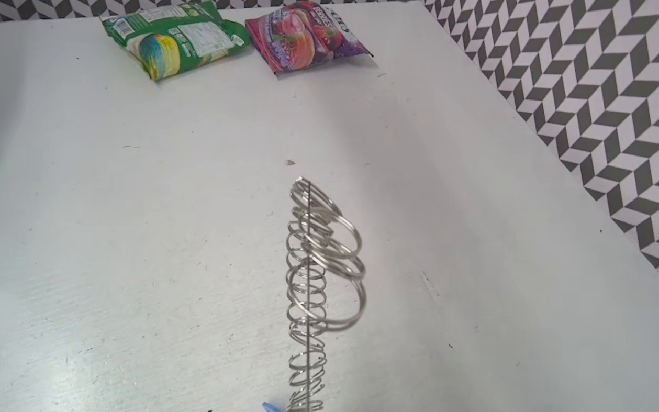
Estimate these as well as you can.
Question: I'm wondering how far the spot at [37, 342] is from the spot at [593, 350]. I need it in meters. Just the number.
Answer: 0.503

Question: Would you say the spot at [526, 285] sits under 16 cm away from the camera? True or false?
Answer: False

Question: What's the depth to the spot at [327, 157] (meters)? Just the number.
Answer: 0.438

